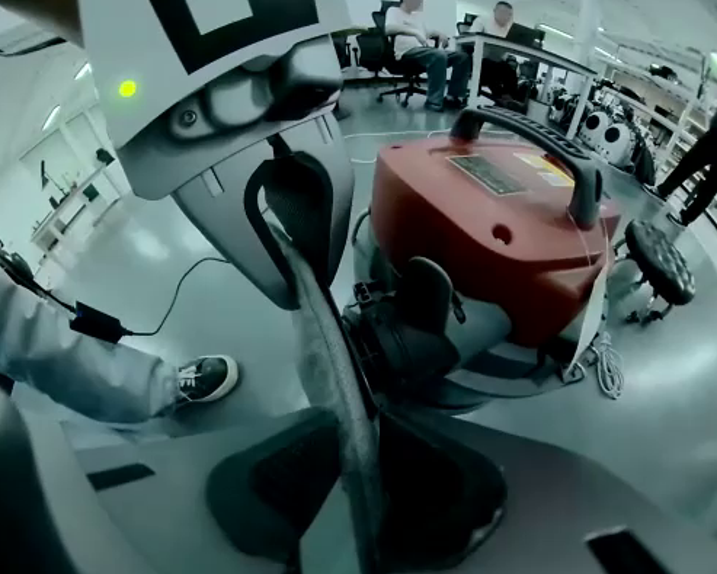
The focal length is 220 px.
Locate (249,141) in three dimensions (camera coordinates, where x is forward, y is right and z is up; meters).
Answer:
(0.072, -0.042, 0.057)

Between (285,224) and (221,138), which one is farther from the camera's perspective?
(285,224)

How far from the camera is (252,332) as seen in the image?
0.531 metres

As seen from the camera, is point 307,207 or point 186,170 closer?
point 186,170

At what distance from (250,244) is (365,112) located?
2059mm

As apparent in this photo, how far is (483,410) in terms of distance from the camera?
37.6cm

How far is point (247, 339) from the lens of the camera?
20.50 inches

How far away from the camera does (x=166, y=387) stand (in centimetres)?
37.2

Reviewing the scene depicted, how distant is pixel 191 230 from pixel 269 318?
0.680m

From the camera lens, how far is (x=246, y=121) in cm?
6.1

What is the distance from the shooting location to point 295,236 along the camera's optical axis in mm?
133

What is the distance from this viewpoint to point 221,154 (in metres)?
0.067

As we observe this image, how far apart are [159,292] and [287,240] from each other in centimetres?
85.7

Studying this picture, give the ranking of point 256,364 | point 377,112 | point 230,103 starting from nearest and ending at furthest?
point 230,103
point 256,364
point 377,112

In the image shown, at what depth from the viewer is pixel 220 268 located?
0.671 meters

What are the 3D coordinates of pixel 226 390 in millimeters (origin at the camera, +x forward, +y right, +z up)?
(437, -310, -240)

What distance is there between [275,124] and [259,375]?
52.0cm

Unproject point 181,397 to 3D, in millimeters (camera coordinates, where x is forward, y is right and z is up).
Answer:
(394, -414, -255)

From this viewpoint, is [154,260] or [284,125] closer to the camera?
[284,125]

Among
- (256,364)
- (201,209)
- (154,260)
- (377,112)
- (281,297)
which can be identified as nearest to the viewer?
(201,209)

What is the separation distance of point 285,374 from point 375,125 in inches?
63.19

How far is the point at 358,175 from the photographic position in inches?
35.64

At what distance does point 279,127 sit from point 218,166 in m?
0.030
